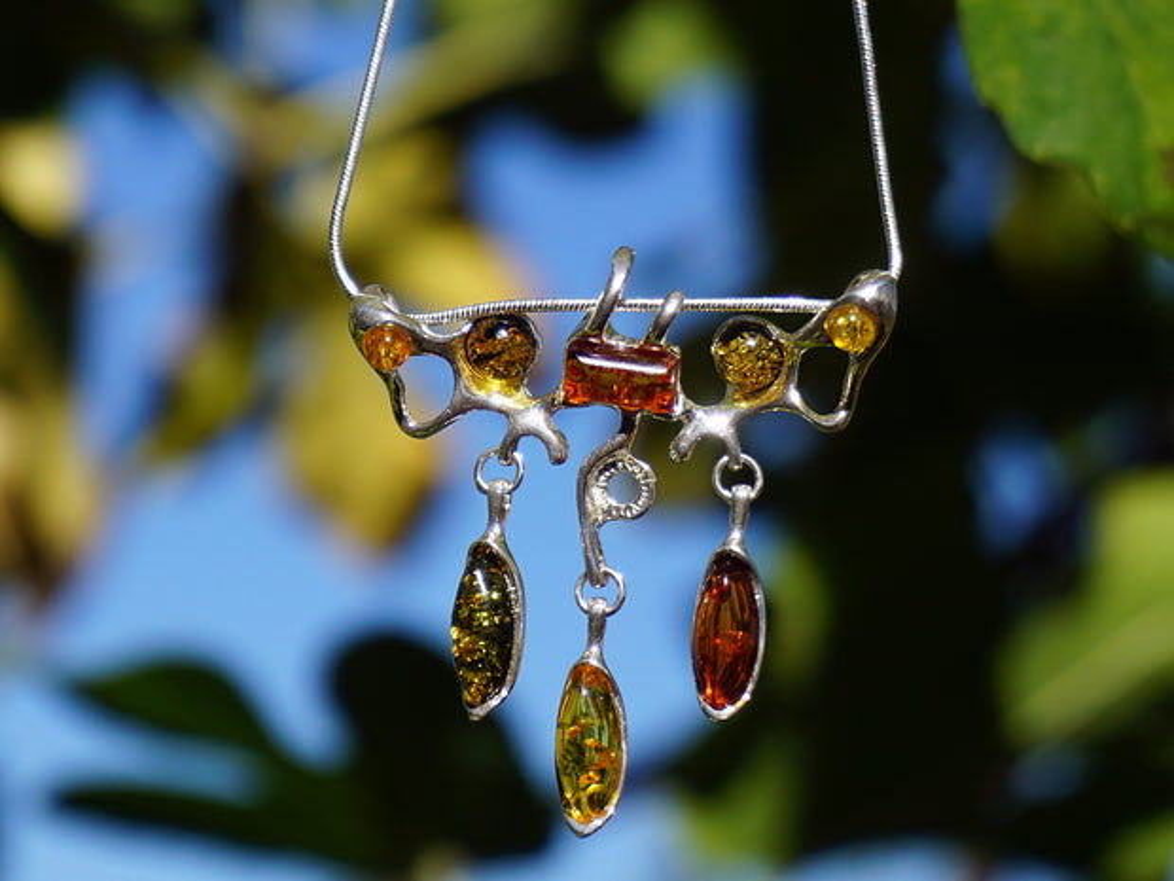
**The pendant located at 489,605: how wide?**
0.3 inches.

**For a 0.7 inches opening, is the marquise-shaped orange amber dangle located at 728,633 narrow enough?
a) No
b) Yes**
b)

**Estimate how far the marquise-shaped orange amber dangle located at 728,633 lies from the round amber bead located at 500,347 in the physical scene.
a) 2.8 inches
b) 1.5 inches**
b)

